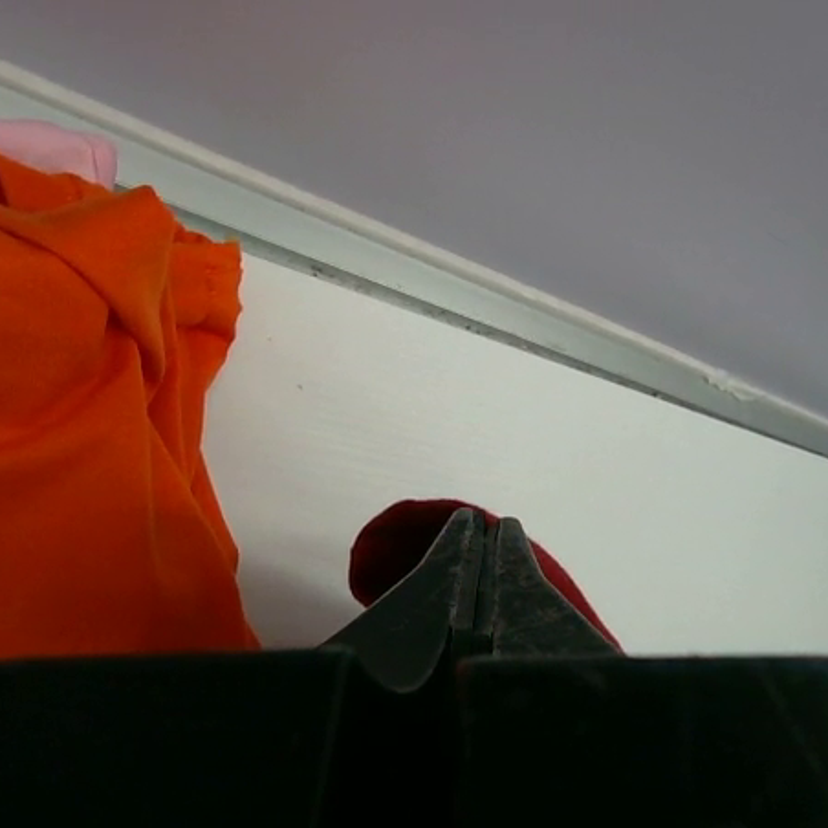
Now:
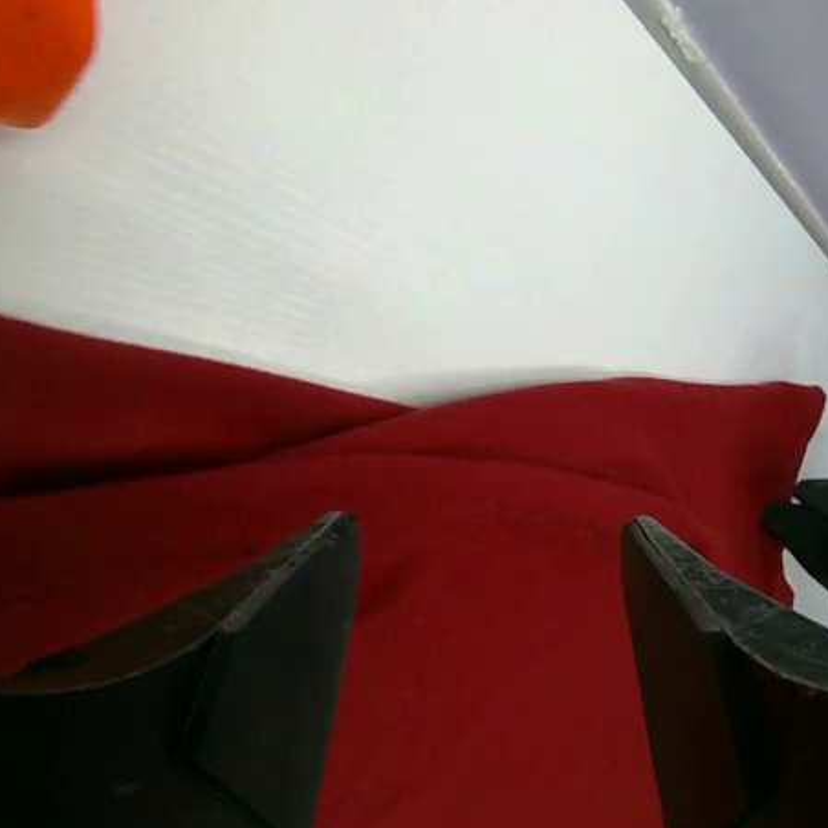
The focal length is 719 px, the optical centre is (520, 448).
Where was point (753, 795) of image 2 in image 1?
on the gripper
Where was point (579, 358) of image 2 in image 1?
hidden
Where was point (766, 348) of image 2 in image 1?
out of view
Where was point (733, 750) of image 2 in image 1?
on the gripper
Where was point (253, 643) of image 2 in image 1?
on the gripper
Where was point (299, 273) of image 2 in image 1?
hidden
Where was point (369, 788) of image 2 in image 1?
out of view
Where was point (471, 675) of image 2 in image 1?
out of view
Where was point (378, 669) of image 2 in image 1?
out of view
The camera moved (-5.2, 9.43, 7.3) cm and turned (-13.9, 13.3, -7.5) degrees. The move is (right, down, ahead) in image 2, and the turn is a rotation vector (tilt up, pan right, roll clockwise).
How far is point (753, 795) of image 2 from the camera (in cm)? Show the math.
Match in image 1: it moves with the camera, so can't triangulate
Depth by eye ≈ 6.7 cm
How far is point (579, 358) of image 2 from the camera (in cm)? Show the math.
Match in image 1: hidden, so can't triangulate
Depth by eye ≈ 34.3 cm
